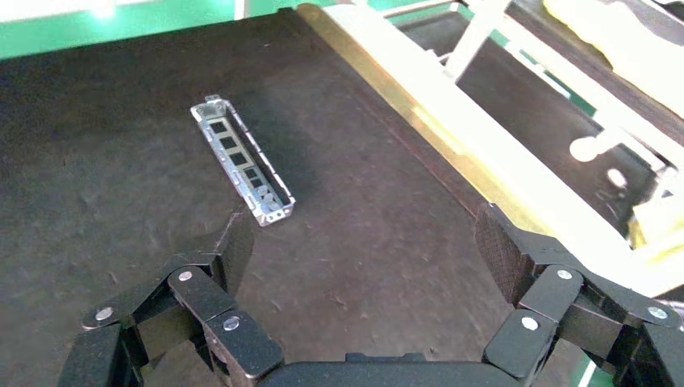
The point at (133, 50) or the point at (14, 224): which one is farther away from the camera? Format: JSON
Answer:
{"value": "point at (133, 50)"}
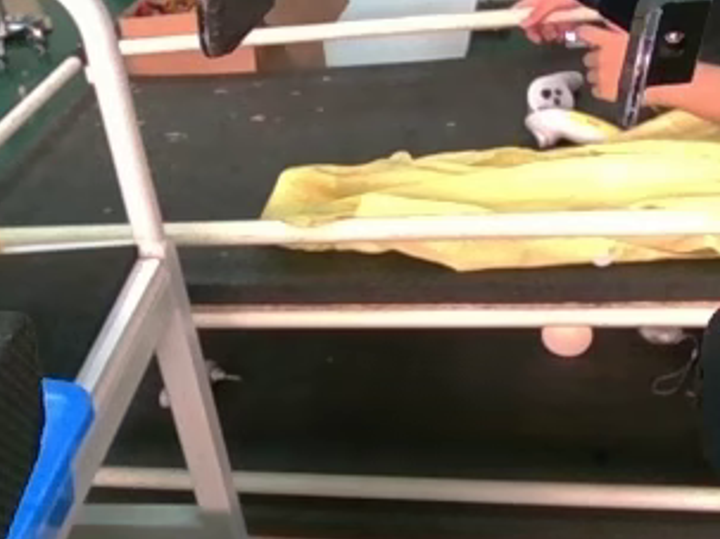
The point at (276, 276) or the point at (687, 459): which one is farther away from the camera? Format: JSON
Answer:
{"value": "point at (687, 459)"}
